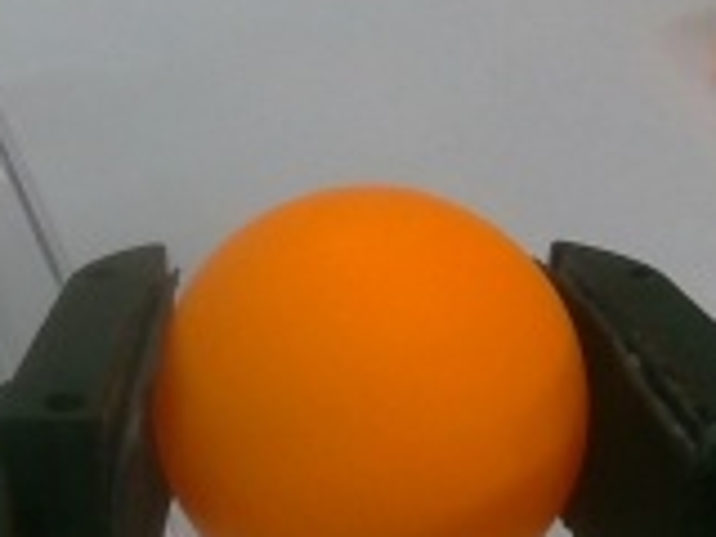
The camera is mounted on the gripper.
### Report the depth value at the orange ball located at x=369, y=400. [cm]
6.7 cm.

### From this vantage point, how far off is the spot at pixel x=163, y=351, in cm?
8.6 cm.

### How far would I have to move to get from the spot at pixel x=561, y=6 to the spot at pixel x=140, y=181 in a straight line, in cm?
16.6 cm.

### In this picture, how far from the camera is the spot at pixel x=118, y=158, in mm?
261 mm.

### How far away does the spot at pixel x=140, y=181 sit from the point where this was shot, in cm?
25.8 cm.

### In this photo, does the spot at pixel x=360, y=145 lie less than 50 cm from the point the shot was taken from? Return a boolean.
True

